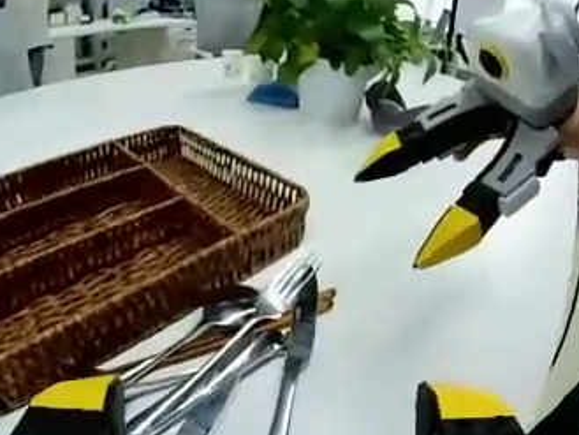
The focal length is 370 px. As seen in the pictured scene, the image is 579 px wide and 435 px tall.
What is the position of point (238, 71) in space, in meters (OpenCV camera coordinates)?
(-0.131, -0.380, 0.914)

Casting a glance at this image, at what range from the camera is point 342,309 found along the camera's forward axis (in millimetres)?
316

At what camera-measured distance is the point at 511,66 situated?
0.194 m

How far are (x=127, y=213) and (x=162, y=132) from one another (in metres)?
0.153

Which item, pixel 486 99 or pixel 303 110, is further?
pixel 303 110

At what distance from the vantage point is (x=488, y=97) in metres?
0.248

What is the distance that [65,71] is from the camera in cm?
236.1

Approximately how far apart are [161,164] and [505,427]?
1.607 ft

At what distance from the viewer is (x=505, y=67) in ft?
0.650

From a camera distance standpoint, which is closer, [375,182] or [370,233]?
[370,233]

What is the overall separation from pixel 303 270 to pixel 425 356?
0.449 feet

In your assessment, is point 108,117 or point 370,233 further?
point 108,117

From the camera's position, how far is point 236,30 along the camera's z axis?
2026 mm

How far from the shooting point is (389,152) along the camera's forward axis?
0.280m

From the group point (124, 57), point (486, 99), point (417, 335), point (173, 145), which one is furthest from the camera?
point (124, 57)

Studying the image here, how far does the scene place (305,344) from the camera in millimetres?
275

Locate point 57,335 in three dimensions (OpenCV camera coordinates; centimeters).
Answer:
(-14.7, 7.7, 19.6)

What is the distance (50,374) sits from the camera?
0.199 meters

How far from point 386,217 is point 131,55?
3057mm

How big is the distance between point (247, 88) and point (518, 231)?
674mm

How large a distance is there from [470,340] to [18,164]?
616 mm

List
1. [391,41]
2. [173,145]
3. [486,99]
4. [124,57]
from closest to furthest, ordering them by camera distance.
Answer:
[486,99], [173,145], [391,41], [124,57]

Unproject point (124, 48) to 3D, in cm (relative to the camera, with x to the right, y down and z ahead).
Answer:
(-140.7, -143.4, 271.6)
